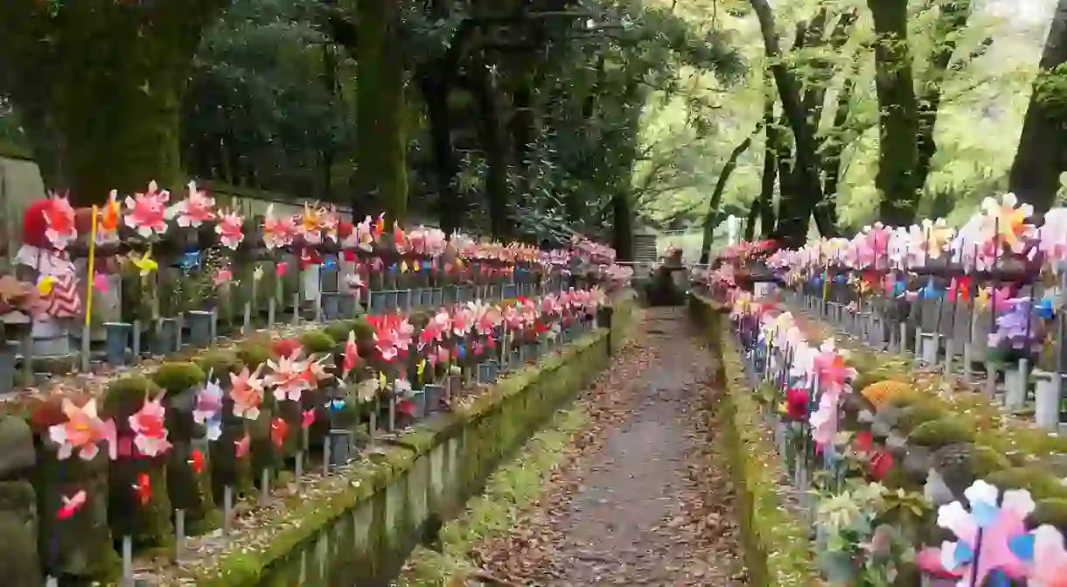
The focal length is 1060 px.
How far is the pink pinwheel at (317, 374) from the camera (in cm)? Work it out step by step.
Opposite edges: (314, 354), (314, 389)
Actual size ~ 14.8 cm
Apparent size = 389 - 354 = 35 px
Depth = focal length * actual size / apparent size = 1060 * 14.8 / 35 = 448.2 cm
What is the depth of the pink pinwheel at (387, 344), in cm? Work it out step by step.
Opposite edges: (386, 327), (386, 361)
Actual size ~ 18.3 cm
Apparent size = 361 - 327 = 34 px
Depth = focal length * actual size / apparent size = 1060 * 18.3 / 34 = 570.5 cm
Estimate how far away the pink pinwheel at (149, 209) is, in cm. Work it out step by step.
Opposite edges: (151, 181), (150, 237)
Actual size ~ 23.3 cm
Apparent size = sqrt((151 - 150)**2 + (237 - 181)**2) = 56 px
Depth = focal length * actual size / apparent size = 1060 * 23.3 / 56 = 441.0 cm
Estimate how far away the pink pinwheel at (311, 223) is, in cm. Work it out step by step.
Opposite edges: (312, 206), (308, 242)
Actual size ~ 21.0 cm
Apparent size = sqrt((312 - 308)**2 + (242 - 206)**2) = 36 px
Depth = focal length * actual size / apparent size = 1060 * 21.0 / 36 = 618.3 cm
